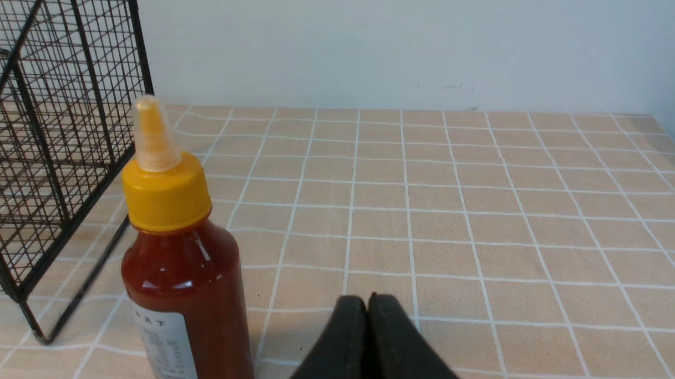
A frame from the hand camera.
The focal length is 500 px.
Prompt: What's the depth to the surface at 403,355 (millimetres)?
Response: It's 85 mm away.

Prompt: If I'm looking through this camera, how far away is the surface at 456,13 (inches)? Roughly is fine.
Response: Close to 21 in.

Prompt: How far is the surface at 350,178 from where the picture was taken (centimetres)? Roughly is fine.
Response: Depth: 47 cm.

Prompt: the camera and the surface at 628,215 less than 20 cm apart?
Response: no

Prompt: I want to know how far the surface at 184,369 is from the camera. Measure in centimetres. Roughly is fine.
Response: 23 cm or so.

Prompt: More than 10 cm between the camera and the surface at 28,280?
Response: yes

